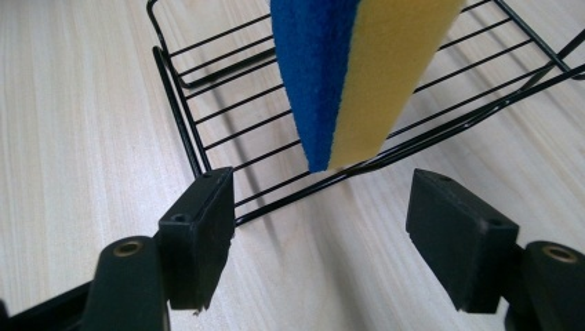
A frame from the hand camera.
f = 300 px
Distance of the spot at pixel (171, 222) relative to the sponge at (359, 68)?
[A] 11.0 centimeters
[B] 6.0 centimeters
=> [B] 6.0 centimeters
i need the depth for the sponge at (359, 68)
[A] 7.8 centimeters
[B] 1.8 centimeters
[C] 3.0 centimeters
[D] 4.8 centimeters
=> [A] 7.8 centimeters
How far into the scene is the spot at pixel (581, 134), counting from the camera?
[A] 18.3 centimeters
[B] 11.7 centimeters
=> [A] 18.3 centimeters
